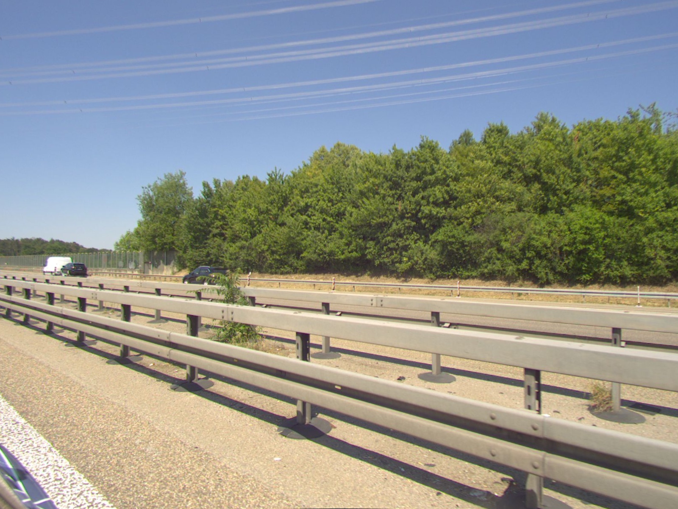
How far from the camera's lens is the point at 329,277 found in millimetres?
40418

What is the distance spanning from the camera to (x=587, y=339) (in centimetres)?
941

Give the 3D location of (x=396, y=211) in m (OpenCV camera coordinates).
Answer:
(5.38, -3.88, 39.16)

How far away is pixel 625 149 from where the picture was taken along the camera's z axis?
2907cm

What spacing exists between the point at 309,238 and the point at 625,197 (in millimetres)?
25897

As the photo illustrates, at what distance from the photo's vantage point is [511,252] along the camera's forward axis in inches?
1249

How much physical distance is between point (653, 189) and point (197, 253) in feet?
147

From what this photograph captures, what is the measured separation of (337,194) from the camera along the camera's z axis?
138ft

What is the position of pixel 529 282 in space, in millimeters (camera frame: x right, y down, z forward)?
(13923, 1989, 30739)

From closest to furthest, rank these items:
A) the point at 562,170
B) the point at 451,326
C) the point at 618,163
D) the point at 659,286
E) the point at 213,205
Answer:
the point at 451,326 → the point at 659,286 → the point at 618,163 → the point at 562,170 → the point at 213,205

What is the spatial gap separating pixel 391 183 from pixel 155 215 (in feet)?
119

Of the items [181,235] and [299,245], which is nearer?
[299,245]

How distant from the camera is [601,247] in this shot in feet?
91.3

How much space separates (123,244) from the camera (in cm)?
6924

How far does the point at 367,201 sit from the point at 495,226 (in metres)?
11.1

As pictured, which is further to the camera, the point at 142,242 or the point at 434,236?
the point at 142,242

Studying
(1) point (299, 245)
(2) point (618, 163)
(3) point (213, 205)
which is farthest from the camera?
(3) point (213, 205)

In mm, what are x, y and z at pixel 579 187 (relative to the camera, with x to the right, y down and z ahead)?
(17462, -4724, 30505)

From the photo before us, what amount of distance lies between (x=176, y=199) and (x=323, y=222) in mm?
25076

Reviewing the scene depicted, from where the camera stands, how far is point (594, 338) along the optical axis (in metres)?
9.32

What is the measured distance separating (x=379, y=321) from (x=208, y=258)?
42177 mm

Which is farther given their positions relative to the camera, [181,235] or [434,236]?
[181,235]

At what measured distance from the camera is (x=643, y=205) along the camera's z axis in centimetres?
2716
